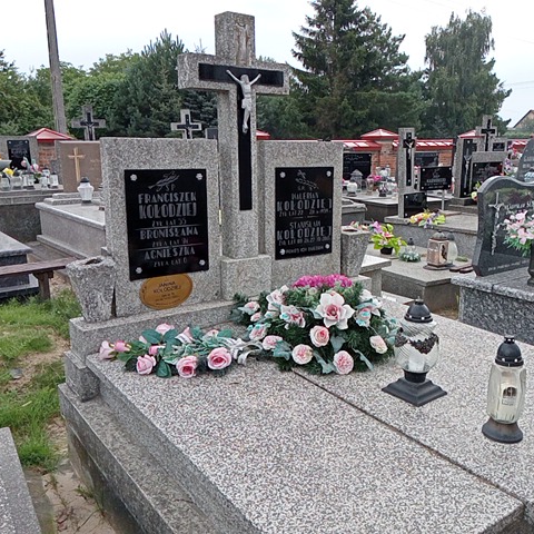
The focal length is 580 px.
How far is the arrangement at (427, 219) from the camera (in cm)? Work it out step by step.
Edges: (408, 219), (446, 219)
Actual size: about 37.7 cm
Apparent size = 446 - 408 = 38 px
Depth = focal length * actual size / apparent size = 580 * 37.7 / 38 = 575.4 cm
